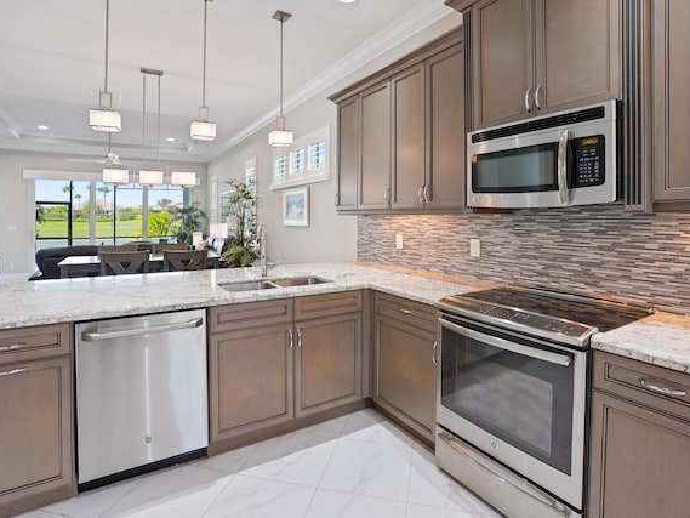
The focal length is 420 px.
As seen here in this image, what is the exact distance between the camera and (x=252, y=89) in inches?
211

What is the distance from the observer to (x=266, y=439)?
2.59m

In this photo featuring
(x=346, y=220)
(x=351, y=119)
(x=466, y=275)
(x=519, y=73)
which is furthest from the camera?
(x=346, y=220)

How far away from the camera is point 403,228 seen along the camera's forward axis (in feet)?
11.5

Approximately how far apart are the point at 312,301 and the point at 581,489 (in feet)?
5.37

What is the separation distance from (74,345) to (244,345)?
81cm

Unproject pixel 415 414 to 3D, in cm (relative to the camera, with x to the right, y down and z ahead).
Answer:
(42, 92, 250)

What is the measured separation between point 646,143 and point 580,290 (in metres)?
0.88

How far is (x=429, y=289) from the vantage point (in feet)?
8.42

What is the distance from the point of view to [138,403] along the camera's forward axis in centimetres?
212

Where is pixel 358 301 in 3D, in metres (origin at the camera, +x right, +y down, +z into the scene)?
(0.09, 0.28, 2.82)

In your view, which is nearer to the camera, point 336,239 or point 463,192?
point 463,192

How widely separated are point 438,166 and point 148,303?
1832 millimetres

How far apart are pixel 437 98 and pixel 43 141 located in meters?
9.53

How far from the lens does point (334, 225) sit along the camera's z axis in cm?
461

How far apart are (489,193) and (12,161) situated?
10.7 metres

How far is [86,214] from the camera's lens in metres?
10.3

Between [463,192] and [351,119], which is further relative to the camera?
[351,119]

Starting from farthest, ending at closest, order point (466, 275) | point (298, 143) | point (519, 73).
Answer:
point (298, 143) → point (466, 275) → point (519, 73)

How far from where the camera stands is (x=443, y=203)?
2606mm

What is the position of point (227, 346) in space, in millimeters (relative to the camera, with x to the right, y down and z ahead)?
(-649, 483, 2359)

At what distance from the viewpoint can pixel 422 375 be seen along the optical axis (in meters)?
2.42

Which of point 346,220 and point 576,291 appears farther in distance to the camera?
point 346,220
